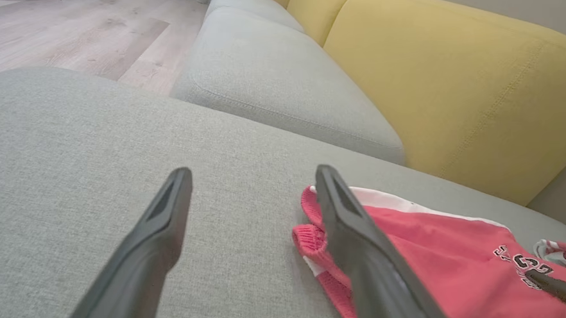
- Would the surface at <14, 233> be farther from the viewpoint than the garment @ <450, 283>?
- no
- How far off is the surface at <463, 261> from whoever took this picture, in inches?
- I'd estimate 11.8 in.
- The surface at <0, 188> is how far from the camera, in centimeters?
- Around 21.3 cm.
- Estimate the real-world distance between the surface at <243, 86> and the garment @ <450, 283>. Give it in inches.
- Estimated: 20.1 in.
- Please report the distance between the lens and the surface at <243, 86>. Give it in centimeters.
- 65.5 cm or so.
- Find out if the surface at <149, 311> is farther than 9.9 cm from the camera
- no
